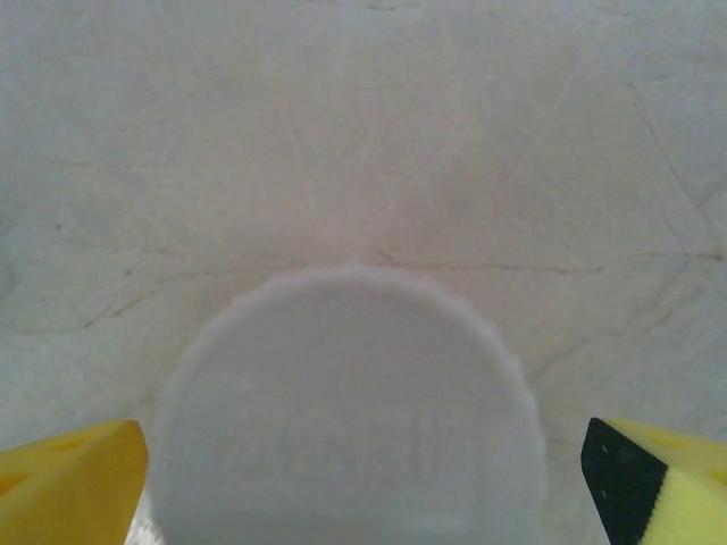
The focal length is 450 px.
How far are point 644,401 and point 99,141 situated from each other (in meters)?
0.176

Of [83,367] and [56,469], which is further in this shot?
[83,367]

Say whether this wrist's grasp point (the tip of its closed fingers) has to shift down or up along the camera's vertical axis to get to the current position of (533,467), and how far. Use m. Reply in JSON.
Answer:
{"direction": "down", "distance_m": 0.018}

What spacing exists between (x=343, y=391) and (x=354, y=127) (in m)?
0.076

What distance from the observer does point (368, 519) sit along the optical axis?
0.117 metres

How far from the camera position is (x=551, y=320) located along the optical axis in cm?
12.8

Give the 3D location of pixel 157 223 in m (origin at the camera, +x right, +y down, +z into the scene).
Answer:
(-0.059, -0.015, 0.129)

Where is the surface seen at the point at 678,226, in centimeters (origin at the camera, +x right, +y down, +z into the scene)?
(9.5, -1.4, 13.1)

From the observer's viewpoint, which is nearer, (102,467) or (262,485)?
(102,467)

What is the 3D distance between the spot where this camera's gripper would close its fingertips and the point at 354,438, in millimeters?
27

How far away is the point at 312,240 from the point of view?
5.10 inches

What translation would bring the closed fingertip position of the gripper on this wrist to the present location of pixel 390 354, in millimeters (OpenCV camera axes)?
(7, -14, 26)

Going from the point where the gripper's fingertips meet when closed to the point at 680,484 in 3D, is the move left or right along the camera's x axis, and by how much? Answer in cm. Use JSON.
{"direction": "right", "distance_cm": 4.7}

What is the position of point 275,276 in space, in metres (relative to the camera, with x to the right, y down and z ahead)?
(-0.024, 0.001, 0.128)

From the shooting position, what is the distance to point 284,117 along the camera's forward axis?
0.438 ft

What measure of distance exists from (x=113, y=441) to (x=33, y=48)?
0.411ft

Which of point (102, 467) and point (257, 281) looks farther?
point (257, 281)

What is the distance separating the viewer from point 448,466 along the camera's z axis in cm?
11.8

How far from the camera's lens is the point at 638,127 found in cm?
13.5

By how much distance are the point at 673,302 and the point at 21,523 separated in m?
0.156

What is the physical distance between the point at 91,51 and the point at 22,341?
0.089 m

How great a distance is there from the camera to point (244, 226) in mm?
130

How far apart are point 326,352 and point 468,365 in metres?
0.038

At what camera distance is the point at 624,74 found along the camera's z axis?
5.37 inches

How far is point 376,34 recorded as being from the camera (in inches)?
5.39
